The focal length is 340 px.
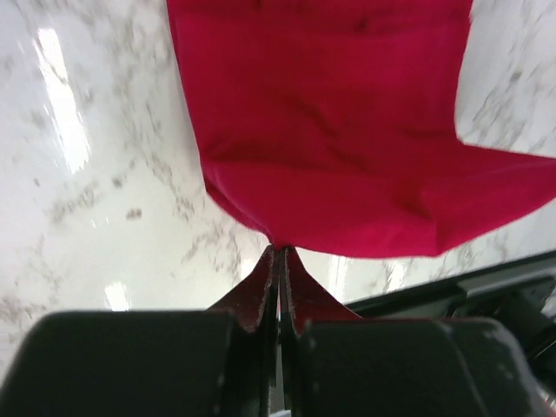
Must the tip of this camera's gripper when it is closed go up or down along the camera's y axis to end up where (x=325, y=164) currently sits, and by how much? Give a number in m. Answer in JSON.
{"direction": "up", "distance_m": 0.052}

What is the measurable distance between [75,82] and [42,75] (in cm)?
1.5

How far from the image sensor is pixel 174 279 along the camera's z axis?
0.27m

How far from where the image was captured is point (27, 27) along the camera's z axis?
6.77 inches

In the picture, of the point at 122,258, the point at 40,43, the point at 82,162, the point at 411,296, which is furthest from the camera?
the point at 411,296

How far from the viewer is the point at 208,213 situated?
0.26 metres

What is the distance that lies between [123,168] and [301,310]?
7.24 inches

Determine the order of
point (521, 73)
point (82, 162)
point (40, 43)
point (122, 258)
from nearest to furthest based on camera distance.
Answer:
point (40, 43) < point (82, 162) < point (122, 258) < point (521, 73)

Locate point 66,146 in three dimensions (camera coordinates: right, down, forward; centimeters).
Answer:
(-13.0, -3.8, 20.2)

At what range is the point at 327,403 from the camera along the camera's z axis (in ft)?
0.10

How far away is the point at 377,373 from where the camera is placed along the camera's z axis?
0.03m

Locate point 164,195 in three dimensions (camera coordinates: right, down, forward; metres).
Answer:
(-0.083, -0.010, 0.238)

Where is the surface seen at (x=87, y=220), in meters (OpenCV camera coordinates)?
(-0.132, 0.007, 0.227)

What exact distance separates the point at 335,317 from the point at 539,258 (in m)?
0.52

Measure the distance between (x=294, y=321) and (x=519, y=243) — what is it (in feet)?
1.53

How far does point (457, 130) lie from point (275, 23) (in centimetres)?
19.3

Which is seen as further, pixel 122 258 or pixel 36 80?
pixel 122 258

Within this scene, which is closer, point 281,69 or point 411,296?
point 281,69

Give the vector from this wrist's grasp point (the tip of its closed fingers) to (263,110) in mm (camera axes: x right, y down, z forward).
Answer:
(-11, -85, 79)

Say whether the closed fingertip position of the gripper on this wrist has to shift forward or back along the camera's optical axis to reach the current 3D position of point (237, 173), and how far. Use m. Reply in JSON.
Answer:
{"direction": "forward", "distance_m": 0.076}

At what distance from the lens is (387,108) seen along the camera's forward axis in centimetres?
26.1

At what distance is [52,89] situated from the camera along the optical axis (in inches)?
7.37

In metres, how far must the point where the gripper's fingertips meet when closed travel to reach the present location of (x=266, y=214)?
0.07

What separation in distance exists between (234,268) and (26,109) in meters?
0.18

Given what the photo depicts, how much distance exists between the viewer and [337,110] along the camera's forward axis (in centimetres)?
24.8

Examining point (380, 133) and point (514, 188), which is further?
point (380, 133)

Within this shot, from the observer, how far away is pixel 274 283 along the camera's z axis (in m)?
0.10
